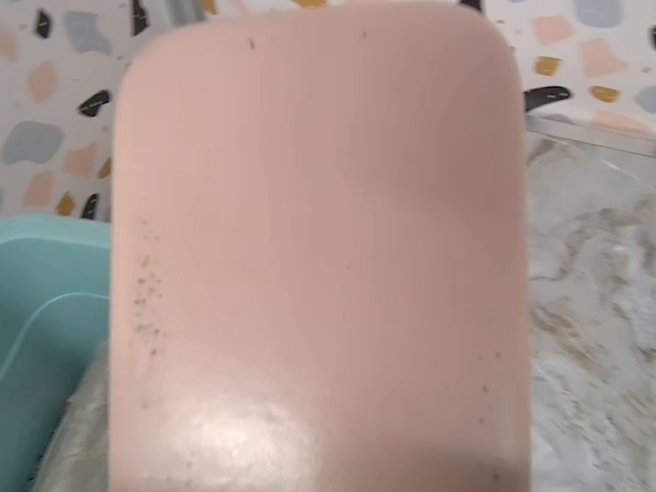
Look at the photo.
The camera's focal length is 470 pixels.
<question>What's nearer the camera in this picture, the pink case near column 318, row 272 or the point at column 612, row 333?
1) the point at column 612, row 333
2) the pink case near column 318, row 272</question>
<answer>2</answer>
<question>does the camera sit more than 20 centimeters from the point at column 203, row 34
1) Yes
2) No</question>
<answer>2</answer>
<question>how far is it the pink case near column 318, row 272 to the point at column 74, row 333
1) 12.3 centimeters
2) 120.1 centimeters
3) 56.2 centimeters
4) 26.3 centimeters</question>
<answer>4</answer>
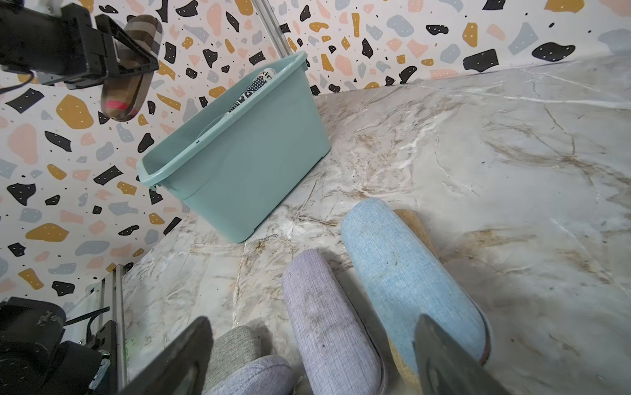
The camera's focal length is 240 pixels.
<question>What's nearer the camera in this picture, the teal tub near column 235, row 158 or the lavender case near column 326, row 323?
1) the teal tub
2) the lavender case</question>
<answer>2</answer>
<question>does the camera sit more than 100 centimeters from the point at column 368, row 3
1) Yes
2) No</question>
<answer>2</answer>
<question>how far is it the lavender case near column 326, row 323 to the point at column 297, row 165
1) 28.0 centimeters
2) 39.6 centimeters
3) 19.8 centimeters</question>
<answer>1</answer>
